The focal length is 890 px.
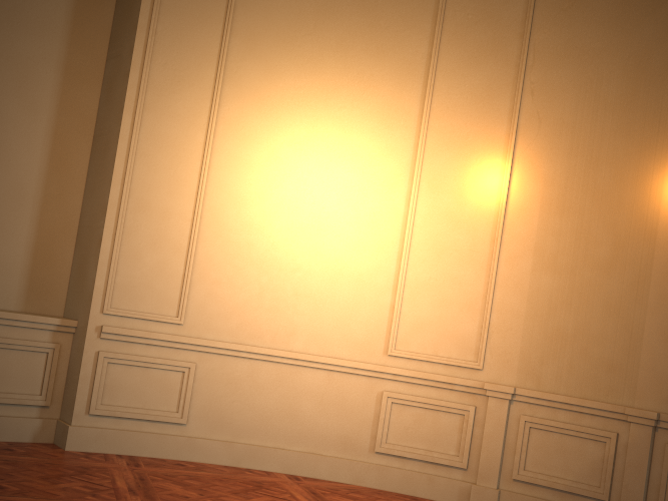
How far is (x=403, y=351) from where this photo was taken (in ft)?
21.2

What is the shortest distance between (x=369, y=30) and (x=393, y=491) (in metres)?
3.42

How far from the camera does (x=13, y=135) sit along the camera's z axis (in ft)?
21.3

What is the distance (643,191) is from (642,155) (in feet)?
0.82

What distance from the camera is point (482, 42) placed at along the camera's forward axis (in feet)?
21.6

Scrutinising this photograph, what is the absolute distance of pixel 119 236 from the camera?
635cm

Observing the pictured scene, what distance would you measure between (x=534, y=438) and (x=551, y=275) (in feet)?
3.73

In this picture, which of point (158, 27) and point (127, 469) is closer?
point (127, 469)

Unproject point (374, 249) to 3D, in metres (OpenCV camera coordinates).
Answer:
(0.30, 0.00, 6.60)

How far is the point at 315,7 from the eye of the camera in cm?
677

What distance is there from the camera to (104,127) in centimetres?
666

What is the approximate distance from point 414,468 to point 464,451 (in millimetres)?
399

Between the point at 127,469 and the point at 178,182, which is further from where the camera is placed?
the point at 178,182

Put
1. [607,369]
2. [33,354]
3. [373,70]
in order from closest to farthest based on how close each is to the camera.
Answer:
1. [607,369]
2. [33,354]
3. [373,70]

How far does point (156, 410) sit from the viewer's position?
6415 mm

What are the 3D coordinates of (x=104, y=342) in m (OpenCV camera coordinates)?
(-1.61, 0.65, 6.31)

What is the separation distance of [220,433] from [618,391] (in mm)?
2831

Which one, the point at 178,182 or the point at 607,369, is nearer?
the point at 607,369

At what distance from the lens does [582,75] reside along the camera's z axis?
6237mm

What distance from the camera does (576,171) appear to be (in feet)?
20.2

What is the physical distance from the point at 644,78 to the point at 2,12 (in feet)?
14.7

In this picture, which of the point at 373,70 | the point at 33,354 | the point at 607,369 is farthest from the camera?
the point at 373,70

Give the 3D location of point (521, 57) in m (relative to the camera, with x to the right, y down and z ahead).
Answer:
(1.36, -1.40, 6.45)
